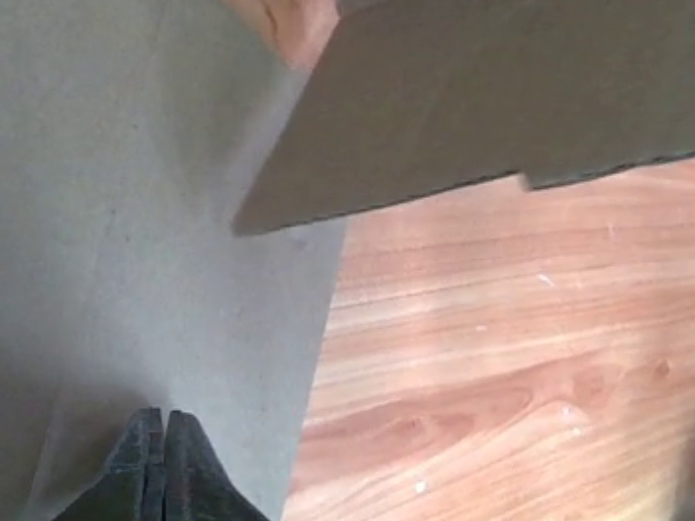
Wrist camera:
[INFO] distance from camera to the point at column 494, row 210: 23.4 centimetres
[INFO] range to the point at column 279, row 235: 17.5 centimetres
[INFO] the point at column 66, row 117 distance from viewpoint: 13.8 centimetres
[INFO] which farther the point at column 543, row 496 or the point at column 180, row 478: the point at column 543, row 496
